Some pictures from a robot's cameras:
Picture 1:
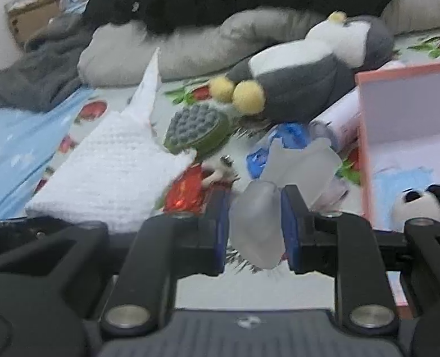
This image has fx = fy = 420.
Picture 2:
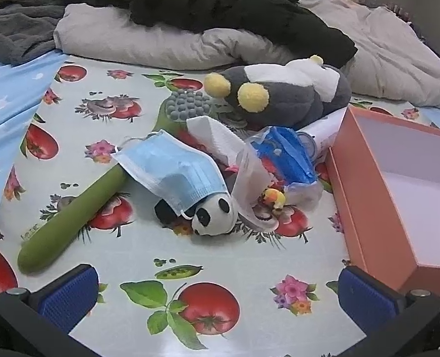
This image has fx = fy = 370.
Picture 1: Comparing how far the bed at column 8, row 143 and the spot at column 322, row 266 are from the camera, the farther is the bed at column 8, row 143.
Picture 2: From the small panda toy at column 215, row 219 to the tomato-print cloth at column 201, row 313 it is 12 centimeters.
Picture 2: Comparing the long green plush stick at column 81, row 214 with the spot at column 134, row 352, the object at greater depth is the long green plush stick at column 81, row 214.
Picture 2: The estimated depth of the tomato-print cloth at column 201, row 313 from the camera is 39 centimeters.
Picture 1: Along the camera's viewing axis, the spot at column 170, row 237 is 10 centimeters out.
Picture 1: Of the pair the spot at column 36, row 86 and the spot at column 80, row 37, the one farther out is the spot at column 80, row 37.
